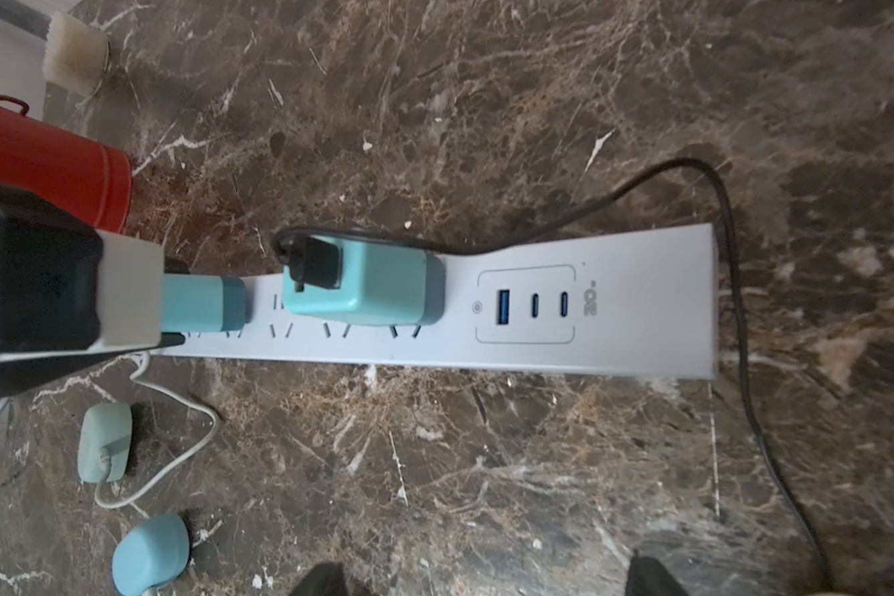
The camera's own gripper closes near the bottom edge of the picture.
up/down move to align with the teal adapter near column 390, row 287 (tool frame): up: 3cm
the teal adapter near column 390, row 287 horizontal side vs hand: left
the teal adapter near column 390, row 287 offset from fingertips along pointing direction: 8cm
